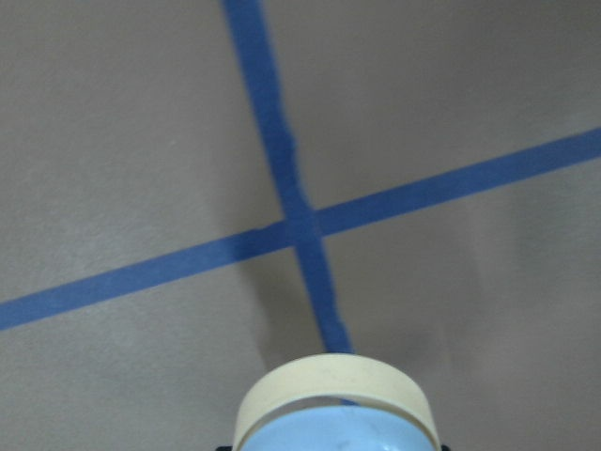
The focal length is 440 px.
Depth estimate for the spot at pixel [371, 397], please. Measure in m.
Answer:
0.121 meters
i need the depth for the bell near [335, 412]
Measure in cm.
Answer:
11.4 centimeters
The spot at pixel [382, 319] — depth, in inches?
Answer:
6.9 inches
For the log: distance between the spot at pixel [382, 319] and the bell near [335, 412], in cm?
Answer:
6.7 centimeters
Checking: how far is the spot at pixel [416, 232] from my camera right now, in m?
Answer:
0.164 meters
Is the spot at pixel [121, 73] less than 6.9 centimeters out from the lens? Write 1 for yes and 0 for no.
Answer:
0
